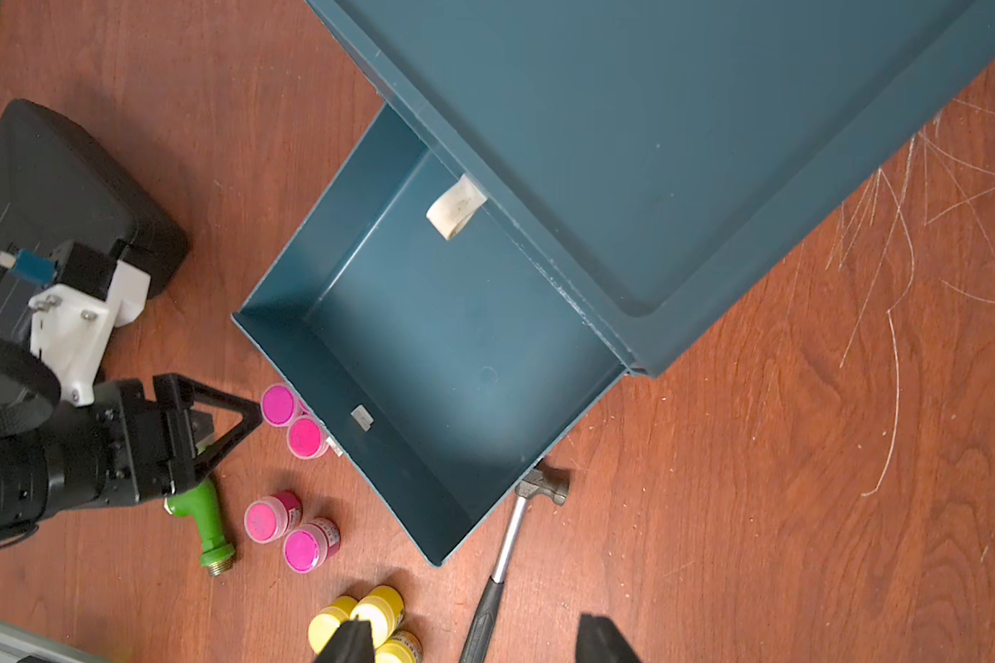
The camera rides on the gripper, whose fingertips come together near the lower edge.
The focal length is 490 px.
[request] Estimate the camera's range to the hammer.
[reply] 14.0 inches
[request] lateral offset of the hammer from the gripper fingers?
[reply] right: 1.9 inches
